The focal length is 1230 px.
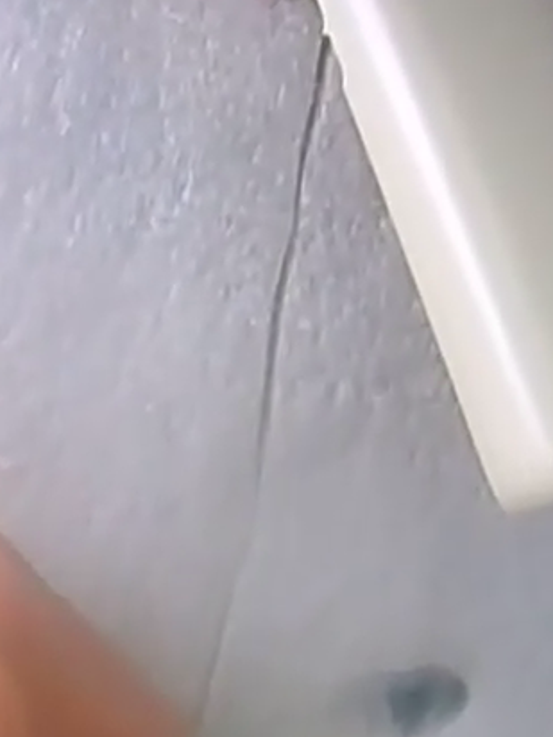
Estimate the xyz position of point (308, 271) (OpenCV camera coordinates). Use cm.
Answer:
(0.6, -1.8, 22.1)

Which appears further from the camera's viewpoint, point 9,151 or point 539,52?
point 9,151

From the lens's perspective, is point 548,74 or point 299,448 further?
point 299,448

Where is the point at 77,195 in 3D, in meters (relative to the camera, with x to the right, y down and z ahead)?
(-0.036, -0.031, 0.222)

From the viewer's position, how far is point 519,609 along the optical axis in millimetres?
213

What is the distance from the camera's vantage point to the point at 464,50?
192 millimetres

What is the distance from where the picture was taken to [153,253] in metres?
0.221

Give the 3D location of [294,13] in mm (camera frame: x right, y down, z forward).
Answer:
(3, -69, 234)

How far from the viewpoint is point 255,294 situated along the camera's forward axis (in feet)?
0.720

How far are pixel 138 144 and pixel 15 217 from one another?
0.026m

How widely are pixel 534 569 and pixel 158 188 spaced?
0.094 m

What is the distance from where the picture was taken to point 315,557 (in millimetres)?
212

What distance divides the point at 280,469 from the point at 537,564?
0.047 m

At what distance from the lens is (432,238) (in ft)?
0.621

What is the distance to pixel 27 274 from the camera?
22.0 cm

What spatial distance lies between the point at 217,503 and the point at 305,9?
97 millimetres

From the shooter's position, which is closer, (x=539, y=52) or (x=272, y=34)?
(x=539, y=52)

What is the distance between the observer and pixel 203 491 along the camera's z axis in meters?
0.213

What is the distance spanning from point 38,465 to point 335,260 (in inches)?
2.51

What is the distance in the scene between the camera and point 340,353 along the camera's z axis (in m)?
0.219
